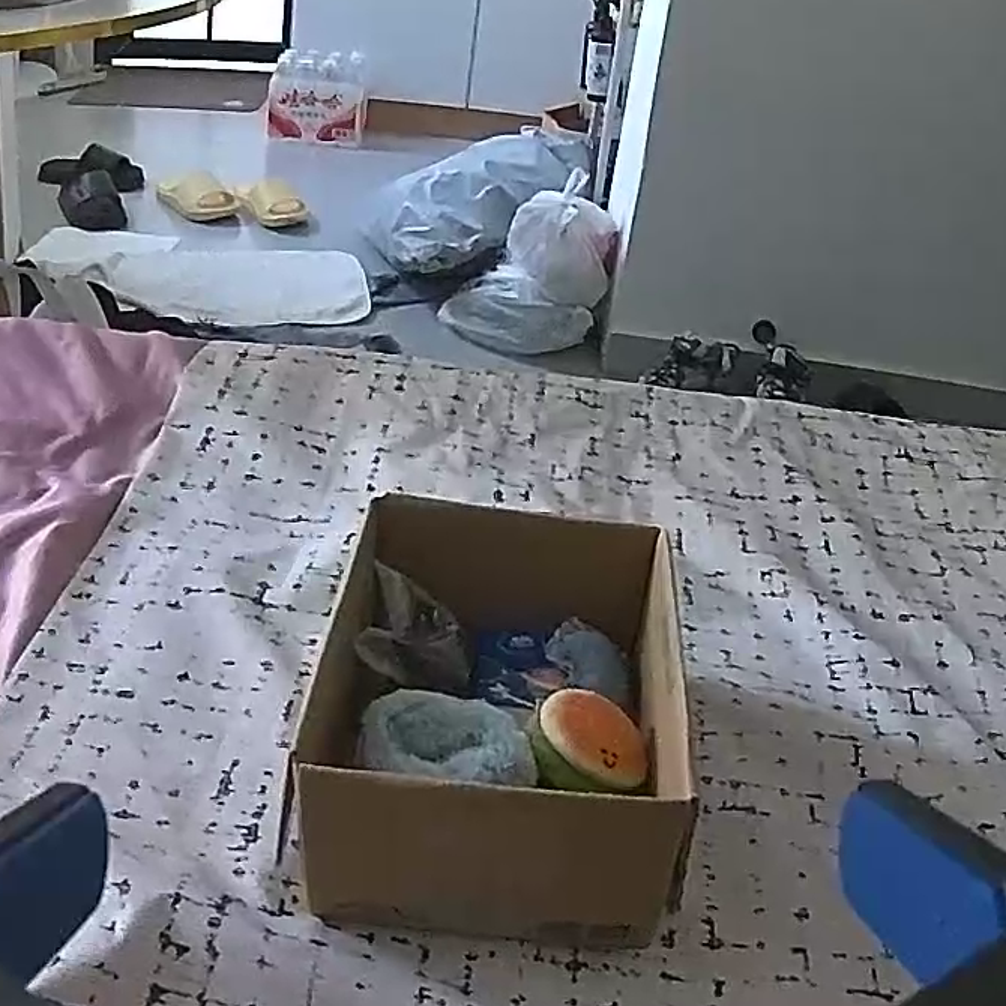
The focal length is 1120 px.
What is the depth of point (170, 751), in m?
0.54
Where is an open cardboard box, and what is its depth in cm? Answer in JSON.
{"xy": [493, 846], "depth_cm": 42.1}
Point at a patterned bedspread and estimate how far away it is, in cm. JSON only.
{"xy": [943, 547], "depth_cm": 76.6}
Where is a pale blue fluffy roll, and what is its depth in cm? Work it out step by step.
Pixel: (446, 733)
Opposite edges: (358, 728), (531, 748)
Span in pixels = √((531 − 358)² + (748 − 728)²) = 174 px
Actual span ≈ 7.3 cm
Distance from the camera = focal length × actual span / span in pixels = 1120 × 7.3 / 174 = 47.0 cm
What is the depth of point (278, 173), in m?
2.49
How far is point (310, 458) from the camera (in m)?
0.78
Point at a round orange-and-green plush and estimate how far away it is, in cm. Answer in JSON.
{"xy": [590, 739], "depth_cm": 47.9}
